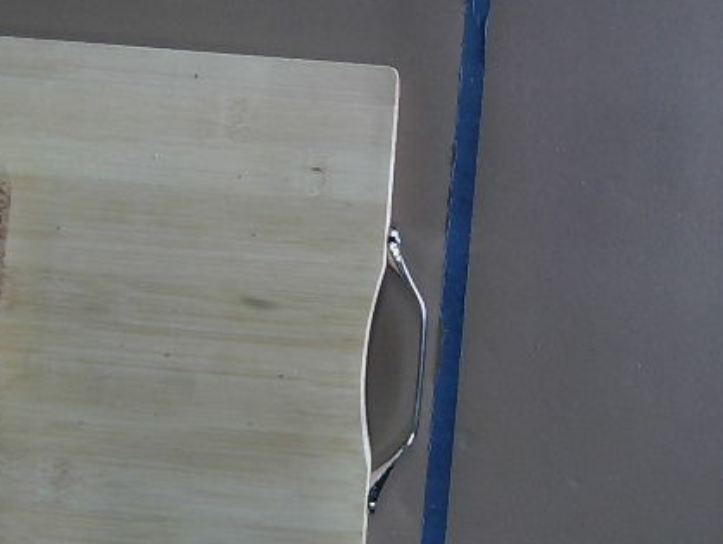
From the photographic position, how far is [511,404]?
13.24 inches

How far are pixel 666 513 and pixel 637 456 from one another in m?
0.027

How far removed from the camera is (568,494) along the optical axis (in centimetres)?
33.6

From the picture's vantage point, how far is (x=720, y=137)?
0.324 meters

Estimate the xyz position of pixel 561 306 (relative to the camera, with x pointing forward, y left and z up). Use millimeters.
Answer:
(333, -84, -15)

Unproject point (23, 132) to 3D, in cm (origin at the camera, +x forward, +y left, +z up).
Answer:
(33.5, 13.8, 5.8)

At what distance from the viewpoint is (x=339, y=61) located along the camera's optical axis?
1.097ft

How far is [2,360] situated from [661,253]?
277 millimetres

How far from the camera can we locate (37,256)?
0.337 metres

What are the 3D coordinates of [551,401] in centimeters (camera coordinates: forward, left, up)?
(33.5, -8.0, -5.5)

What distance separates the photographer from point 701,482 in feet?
1.088

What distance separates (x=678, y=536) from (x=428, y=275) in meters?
0.152

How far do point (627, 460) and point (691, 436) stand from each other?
0.094 feet

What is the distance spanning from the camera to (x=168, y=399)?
336 millimetres

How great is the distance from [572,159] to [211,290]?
15.9 cm

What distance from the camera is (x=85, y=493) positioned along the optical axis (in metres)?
0.341

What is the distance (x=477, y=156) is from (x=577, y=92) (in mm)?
50

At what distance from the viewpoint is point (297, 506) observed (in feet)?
1.102
